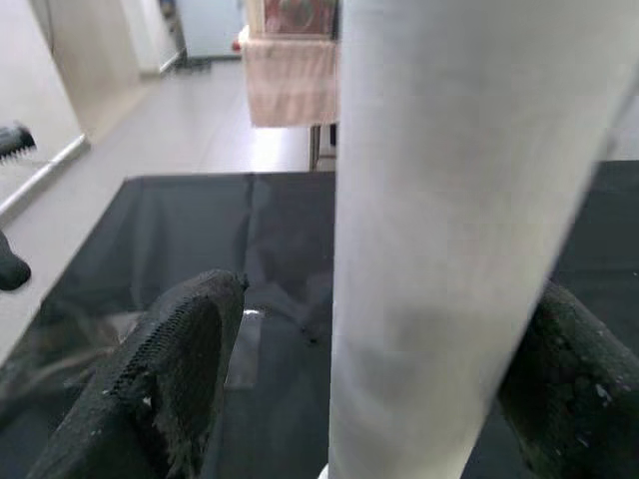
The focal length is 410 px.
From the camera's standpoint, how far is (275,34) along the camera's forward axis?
3.298 feet

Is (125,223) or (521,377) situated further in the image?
(125,223)

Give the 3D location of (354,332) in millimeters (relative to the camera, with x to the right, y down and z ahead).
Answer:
(6, 16, 69)

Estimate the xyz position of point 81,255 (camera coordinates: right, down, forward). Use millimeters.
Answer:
(-219, 17, 364)

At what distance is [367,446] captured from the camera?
0.086 m

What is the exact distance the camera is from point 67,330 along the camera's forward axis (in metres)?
0.301

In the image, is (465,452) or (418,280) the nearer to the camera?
(418,280)

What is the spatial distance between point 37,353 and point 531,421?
324mm

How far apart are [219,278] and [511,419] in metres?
0.066

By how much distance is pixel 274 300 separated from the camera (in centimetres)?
31.7

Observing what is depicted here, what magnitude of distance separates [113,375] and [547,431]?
0.071 m

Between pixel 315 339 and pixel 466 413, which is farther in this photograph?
pixel 315 339

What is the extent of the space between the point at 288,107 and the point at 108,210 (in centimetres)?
76.5

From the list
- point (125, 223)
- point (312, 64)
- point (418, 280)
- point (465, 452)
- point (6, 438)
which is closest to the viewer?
point (418, 280)

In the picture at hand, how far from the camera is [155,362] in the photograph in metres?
0.062

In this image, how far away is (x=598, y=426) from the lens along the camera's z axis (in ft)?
0.198

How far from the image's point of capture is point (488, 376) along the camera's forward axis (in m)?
0.068

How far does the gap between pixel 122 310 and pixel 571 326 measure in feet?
1.051

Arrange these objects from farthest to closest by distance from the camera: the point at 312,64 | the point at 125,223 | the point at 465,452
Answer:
1. the point at 312,64
2. the point at 125,223
3. the point at 465,452

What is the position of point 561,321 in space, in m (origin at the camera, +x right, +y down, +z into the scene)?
(0.040, 0.014, 0.067)

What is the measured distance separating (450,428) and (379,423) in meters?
0.013

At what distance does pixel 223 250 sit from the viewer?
0.368 m

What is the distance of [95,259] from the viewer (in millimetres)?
360
